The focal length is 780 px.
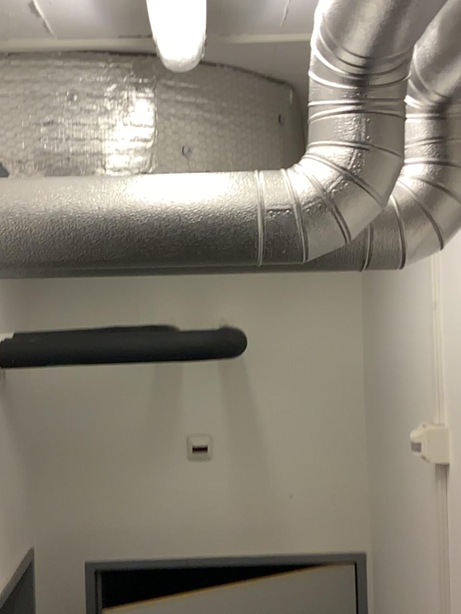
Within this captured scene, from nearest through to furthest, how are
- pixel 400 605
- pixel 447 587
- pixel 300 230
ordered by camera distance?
1. pixel 300 230
2. pixel 447 587
3. pixel 400 605

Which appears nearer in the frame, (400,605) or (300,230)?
(300,230)

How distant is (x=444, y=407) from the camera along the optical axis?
1.76 metres

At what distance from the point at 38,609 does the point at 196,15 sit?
6.73 ft

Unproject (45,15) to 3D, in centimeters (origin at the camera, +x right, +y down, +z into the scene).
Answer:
(-40, -63, 167)

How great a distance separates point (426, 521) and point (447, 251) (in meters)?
0.77

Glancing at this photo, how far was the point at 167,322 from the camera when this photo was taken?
2.78 metres

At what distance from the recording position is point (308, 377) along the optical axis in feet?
9.22

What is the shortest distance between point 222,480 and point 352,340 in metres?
0.68

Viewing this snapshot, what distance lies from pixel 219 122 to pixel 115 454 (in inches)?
49.9

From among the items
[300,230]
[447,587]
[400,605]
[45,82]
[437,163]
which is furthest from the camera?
[400,605]

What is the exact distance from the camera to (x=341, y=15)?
989 millimetres

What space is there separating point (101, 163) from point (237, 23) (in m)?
0.49

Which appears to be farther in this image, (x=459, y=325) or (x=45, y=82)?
(x=45, y=82)

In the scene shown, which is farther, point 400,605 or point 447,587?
point 400,605

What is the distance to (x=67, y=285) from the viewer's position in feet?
8.95

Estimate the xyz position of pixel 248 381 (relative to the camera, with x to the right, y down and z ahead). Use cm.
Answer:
(6, 26, 279)

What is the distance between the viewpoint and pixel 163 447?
9.10 ft

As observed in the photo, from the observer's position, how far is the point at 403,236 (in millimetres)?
1346

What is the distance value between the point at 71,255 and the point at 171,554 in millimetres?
1853

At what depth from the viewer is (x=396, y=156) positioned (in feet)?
3.87

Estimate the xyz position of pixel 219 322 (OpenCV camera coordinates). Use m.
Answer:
(-0.04, 0.05, 2.80)

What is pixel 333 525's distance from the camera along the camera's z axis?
111 inches
